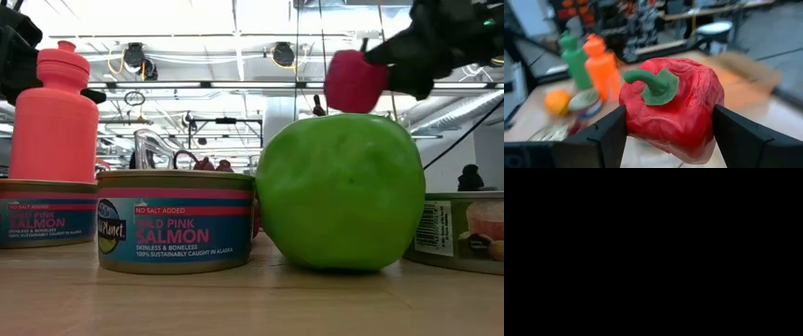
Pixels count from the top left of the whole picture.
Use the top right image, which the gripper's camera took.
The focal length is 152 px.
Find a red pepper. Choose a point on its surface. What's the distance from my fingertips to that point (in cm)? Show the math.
Where the fingertips would meet: at (668, 110), depth: about 10.9 cm
Red pepper: at (672, 105), depth: about 9.2 cm
Forward = object depth - fingertip depth = 9.2 - 10.9 = -1.7 cm
Right of the fingertips: about 0.1 cm
Down from the fingertips: about -0.6 cm
Total distance = sqrt(forward^2 + right^2 + down^2) = sqrt((-1.7)^2 + 0.1^2 + (-0.6)^2) = 1.8 cm
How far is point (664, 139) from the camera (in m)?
0.09
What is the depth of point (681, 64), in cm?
10.7
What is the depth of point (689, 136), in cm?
8.2
